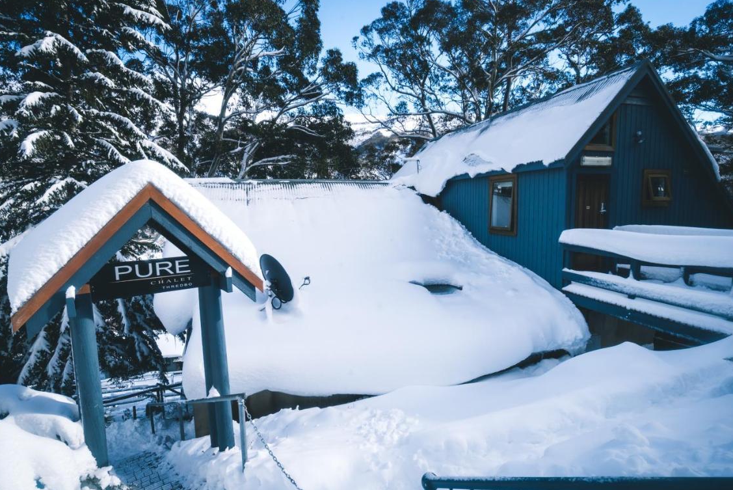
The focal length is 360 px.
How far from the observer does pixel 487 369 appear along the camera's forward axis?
6831 mm

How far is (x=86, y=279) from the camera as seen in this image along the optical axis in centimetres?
366

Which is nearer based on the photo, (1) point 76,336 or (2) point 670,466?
(2) point 670,466

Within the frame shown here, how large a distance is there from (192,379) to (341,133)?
694 inches

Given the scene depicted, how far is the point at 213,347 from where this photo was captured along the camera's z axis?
15.3ft

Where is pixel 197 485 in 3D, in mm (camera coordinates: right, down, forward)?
(-2001, 2852, 4284)

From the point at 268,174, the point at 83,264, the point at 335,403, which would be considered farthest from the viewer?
the point at 268,174

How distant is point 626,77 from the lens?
877 centimetres

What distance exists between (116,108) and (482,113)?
2099 cm

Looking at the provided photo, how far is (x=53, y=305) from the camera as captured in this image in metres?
3.56

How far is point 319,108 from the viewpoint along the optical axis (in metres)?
20.9

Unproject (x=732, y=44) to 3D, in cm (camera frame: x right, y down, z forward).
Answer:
(1490, -816, 1491)

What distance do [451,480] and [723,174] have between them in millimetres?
24800

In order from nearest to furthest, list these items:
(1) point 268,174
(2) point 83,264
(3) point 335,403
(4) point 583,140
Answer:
(2) point 83,264 < (3) point 335,403 < (4) point 583,140 < (1) point 268,174

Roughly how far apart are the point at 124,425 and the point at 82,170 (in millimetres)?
5682

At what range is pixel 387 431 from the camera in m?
4.96

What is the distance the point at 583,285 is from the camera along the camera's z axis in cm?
835

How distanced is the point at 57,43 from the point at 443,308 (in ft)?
33.0

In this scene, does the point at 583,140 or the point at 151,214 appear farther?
the point at 583,140

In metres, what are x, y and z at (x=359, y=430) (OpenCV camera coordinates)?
(-0.10, 2.60, 5.08)

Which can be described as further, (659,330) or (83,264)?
(659,330)

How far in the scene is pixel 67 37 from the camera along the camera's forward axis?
28.3 ft

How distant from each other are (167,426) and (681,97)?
73.6ft
